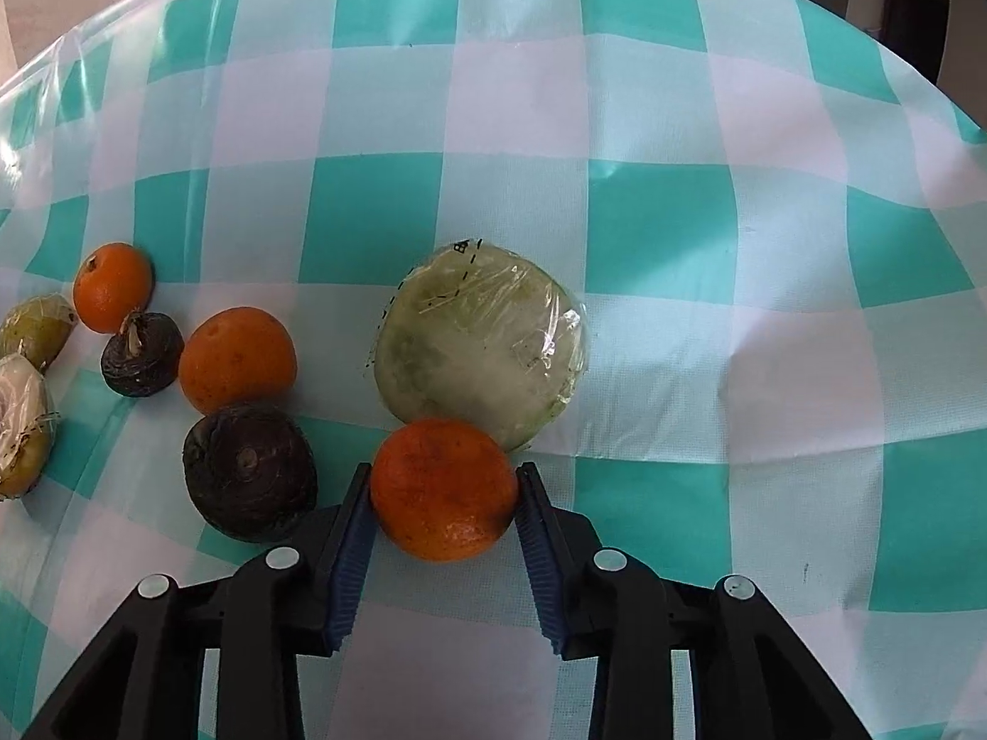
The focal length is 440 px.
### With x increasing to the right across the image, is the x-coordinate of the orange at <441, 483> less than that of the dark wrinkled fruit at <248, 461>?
no

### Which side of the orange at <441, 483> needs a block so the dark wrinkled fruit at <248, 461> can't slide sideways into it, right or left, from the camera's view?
left

